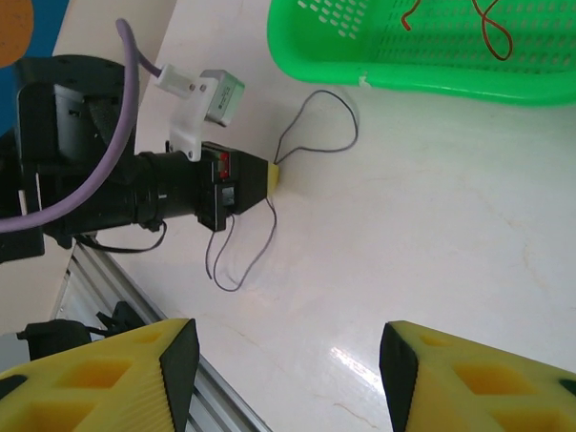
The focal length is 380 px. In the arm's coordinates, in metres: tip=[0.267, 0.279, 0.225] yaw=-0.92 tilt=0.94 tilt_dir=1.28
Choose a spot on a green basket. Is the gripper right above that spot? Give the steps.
Green basket: pixel (336, 31)
Where the gripper would land: (482, 312)
Offset right in the image ≈ -0.082 m
Offset up in the image ≈ 0.234 m
Image right, in the arm's axes = (cos(yaw), sin(yaw)) = (cos(-0.92), sin(-0.92)) = (0.606, -0.796)
Image up, in the arm's axes = (-sin(yaw), cos(yaw)) = (0.796, 0.606)
Move = offset right · image right + offset up · image up = -0.082 · (0.606, -0.796) + 0.234 · (0.796, 0.606) = (0.137, 0.207) m
Goal = tip + move = (0.267, 0.279) + (0.137, 0.207) = (0.404, 0.486) m
Length of the move = √(0.137² + 0.207²) = 0.248 m
Lined up (within 0.02 m)? 0.248 ≥ 0.02, so no
